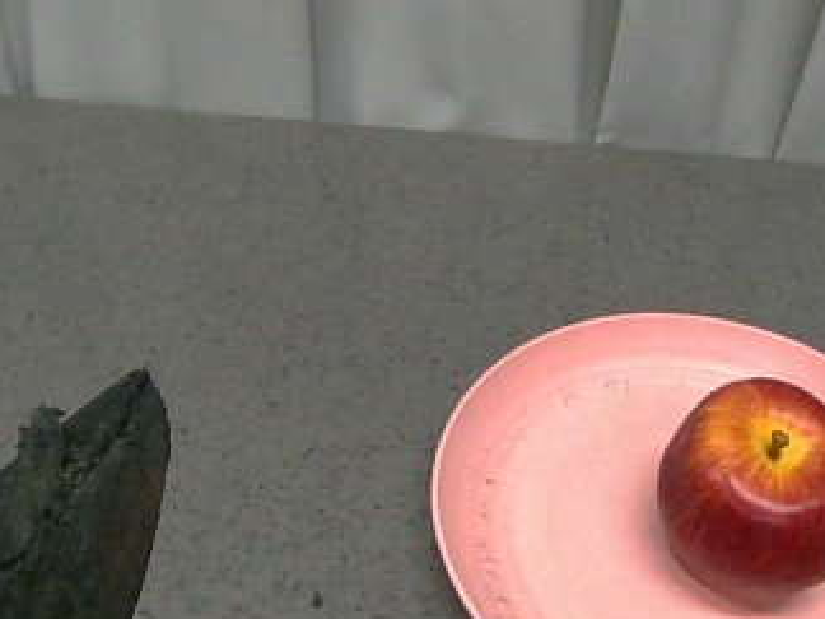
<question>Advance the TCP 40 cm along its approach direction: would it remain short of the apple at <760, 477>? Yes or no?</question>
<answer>No</answer>
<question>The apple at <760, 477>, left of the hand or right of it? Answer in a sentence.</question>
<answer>To line up with the apple at <760, 477>, the gripper must shift right.</answer>
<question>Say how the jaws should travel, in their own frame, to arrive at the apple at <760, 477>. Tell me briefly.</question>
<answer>You'd move 9.1 cm right, 20.0 cm down and 19.5 cm forward.</answer>
